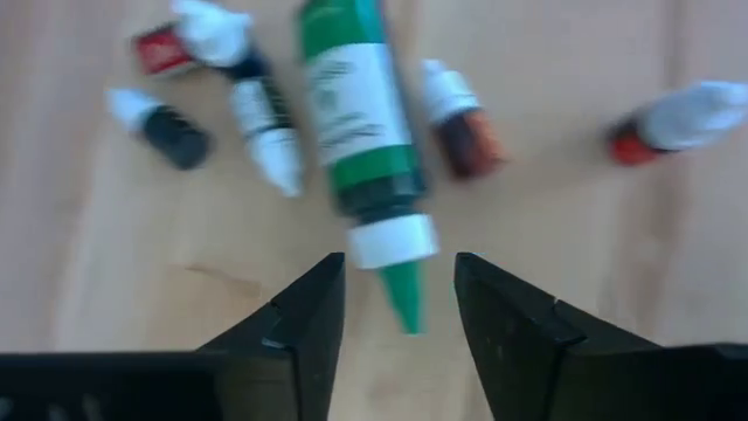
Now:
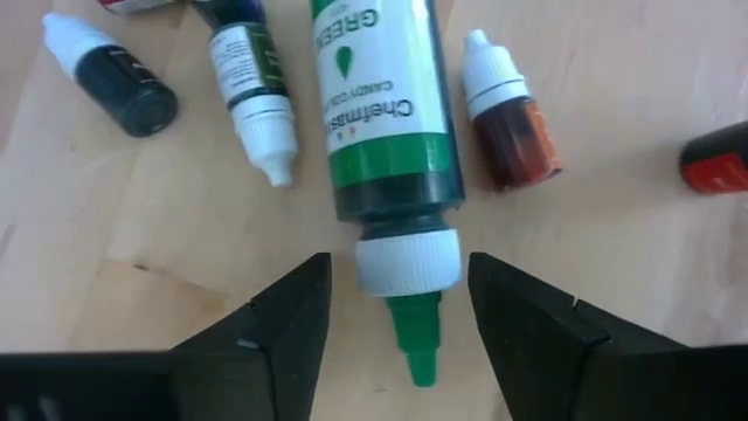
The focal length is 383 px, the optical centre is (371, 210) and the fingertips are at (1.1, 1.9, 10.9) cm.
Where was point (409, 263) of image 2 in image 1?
[392, 241]
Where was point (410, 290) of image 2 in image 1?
[395, 261]
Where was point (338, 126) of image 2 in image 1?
[326, 147]
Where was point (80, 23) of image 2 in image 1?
[135, 93]
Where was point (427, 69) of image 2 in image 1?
[389, 99]
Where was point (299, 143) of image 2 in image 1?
[306, 161]
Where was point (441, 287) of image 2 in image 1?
[419, 256]
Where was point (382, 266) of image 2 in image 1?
[372, 245]
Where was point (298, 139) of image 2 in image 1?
[304, 159]
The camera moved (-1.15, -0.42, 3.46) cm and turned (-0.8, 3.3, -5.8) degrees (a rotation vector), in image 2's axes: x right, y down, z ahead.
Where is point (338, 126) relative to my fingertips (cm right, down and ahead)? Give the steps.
Match in image 1: (326, 147)
Lens distortion: small
Corrected for the turn = (326, 147) rotated by (0.8, -3.3, 5.8) degrees = (310, 136)
Shift in x = 310 - 338 = -28 px
Pixels from centre = 310 - 371 = -61 px
Depth = (focal length · move right - pixels from centre · move ahead) / shift = (383 · (-1.15) - (-61) · 3.46) / (-28) = (-440.45 - (-211.06)) / (-28) = -229.39 / (-28) = 8.2 cm
Right of the camera = (x - centre x) · depth / focal length = (338 - 371) · 8.2 / 383 = -0.7 cm
Down from the camera = (y - centre y) · depth / focal length = (126 - 210) · 8.2 / 383 = -1.8 cm
Offset = (right, down, depth) - fingertips = (-0.7, -1.8, 8.2) - (1.1, 1.9, 10.9) = (-1.8, -3.7, -2.7) cm
Would closing now pinch that exact spot? no
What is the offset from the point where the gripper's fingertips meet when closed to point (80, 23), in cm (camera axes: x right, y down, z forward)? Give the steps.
Match in image 1: (135, 93)
Lens distortion: small
Corrected for the turn = (135, 93) rotated by (0.8, -3.3, 5.8) degrees = (116, 57)
Shift in x = 116 - 80 = 36 px
Pixels from centre = 116 - 371 = -255 px
Depth = (focal length · move right - pixels from centre · move ahead) / shift = (383 · (-1.15) - (-255) · 3.46) / 36 = (-440.45 - (-882.3)) / 36 = 441.85 / 36 = 12.3 cm
Right of the camera ≈ -9.5 cm
Down from the camera ≈ -6.1 cm
Offset = (right, down, depth) - fingertips = (-9.5, -6.1, 12.3) - (1.1, 1.9, 10.9) = (-10.6, -8.0, 1.4) cm
Would closing now pinch that exact spot? no
